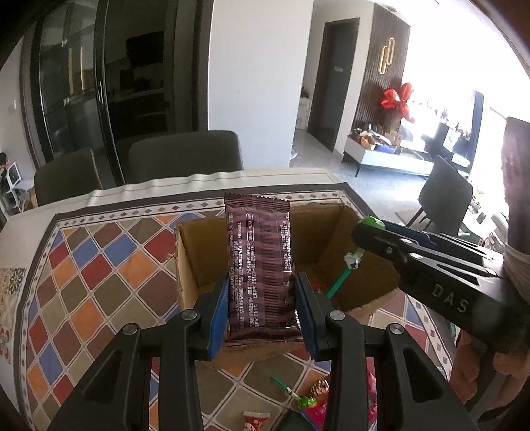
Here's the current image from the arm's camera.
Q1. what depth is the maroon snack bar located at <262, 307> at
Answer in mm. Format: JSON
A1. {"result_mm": 107}

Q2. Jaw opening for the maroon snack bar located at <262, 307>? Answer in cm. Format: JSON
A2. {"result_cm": 3.8}

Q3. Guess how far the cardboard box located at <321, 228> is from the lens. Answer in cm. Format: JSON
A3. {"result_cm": 29.4}

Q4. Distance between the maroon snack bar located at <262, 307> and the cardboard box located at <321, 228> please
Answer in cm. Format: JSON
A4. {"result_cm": 21.1}

